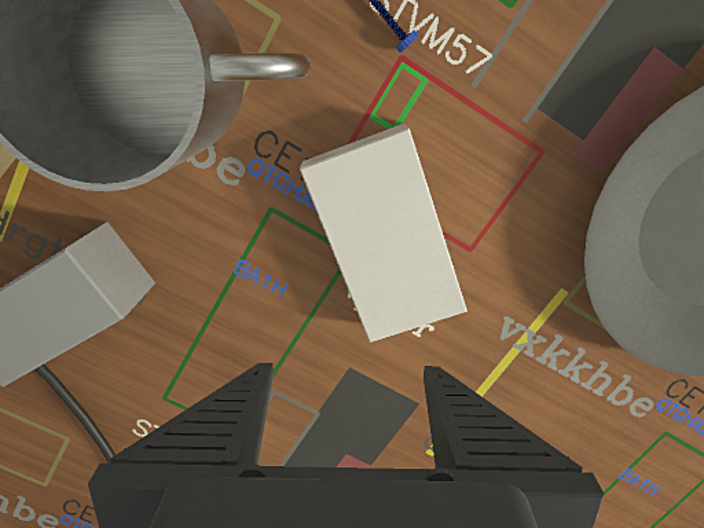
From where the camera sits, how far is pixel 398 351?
1.038 ft

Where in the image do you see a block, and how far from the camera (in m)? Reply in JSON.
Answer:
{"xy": [68, 300], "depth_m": 0.252}

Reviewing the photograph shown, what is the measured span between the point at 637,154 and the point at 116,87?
26.3cm

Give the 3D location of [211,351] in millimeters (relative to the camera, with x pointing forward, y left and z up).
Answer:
(316, 88, -54)

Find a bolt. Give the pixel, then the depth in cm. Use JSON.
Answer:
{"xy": [395, 26], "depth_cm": 24.3}

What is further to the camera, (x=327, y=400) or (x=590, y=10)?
(x=327, y=400)

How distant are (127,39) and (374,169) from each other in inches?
5.37

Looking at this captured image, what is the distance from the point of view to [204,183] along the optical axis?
0.278 meters

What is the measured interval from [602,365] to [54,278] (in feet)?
1.040

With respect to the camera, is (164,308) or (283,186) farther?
(164,308)

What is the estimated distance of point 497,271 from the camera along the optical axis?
297 mm

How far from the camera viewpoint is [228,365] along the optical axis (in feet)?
1.050

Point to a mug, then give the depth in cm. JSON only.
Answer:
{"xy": [121, 85], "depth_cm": 25.6}

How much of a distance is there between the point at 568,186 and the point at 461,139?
6.6 cm

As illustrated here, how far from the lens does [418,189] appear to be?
0.839ft

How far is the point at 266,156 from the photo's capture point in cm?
27.3

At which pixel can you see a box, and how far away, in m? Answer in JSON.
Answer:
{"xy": [384, 233], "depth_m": 0.264}

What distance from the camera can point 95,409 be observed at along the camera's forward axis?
332mm

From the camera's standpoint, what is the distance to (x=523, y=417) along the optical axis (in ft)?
1.099

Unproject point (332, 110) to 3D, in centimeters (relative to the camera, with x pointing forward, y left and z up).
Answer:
(26.4, 1.0, 8.0)

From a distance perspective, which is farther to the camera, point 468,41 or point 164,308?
point 164,308
